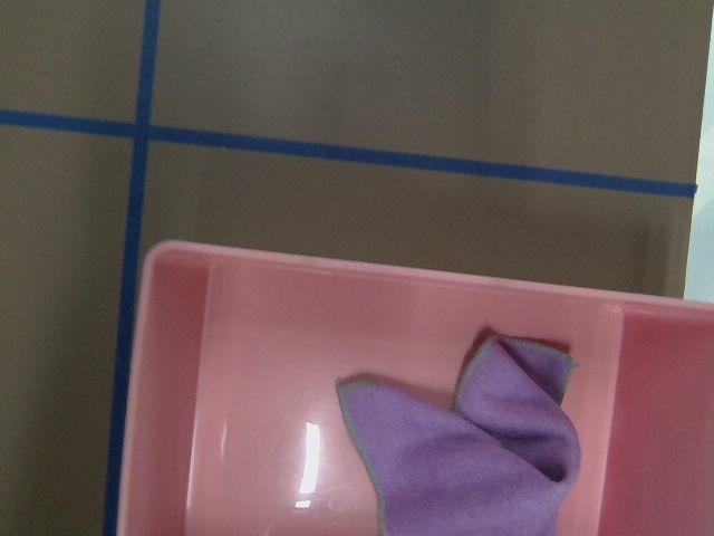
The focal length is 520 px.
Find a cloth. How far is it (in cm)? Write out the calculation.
Location: (484, 468)
Opposite edges: (351, 436), (576, 436)
Size in the image = 576 - 351 = 225 px
Physical size ~ 14.9 cm
Depth = focal length * physical size / size in the image = 520 * 14.9 / 225 = 34.4 cm
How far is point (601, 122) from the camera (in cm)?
37.8
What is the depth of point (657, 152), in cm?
38.1
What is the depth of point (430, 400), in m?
0.376
